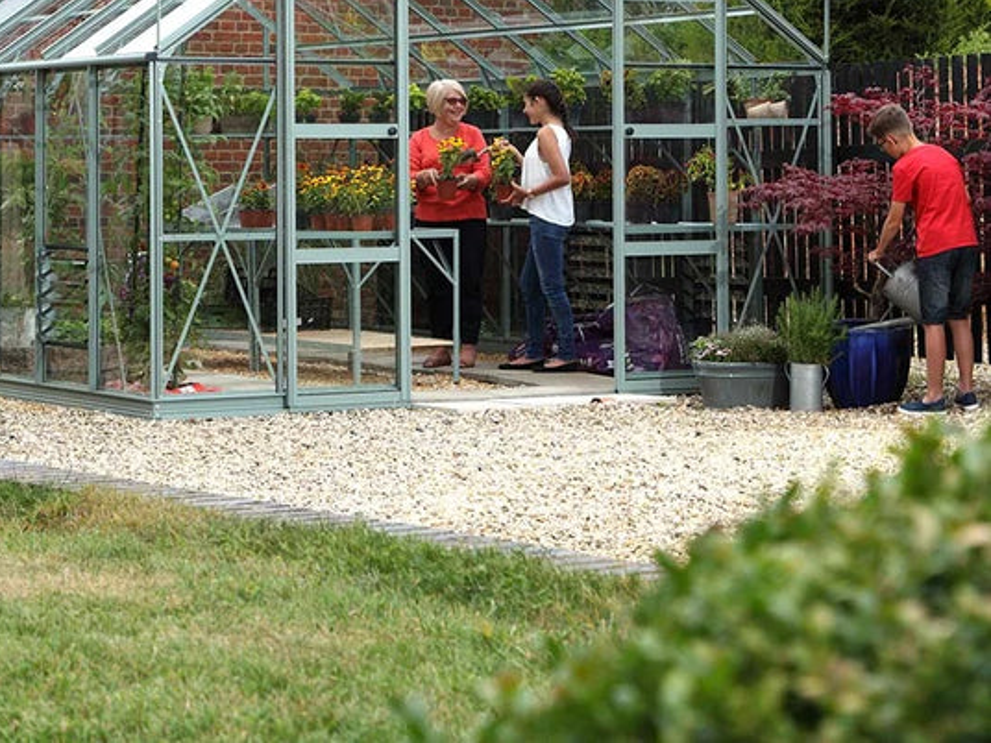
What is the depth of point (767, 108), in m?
13.52
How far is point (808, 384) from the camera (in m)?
11.97
